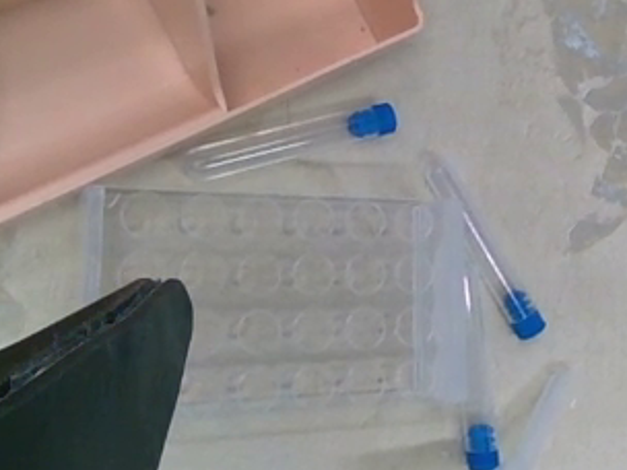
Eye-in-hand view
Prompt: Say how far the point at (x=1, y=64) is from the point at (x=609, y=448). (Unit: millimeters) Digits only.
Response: 285

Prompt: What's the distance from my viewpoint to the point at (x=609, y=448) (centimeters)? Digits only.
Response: 38.4

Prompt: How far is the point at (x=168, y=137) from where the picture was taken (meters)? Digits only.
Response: 0.294

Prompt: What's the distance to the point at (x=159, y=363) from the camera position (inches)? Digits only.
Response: 5.6

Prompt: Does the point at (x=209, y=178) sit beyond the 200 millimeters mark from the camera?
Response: yes

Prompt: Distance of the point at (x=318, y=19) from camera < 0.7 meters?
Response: yes

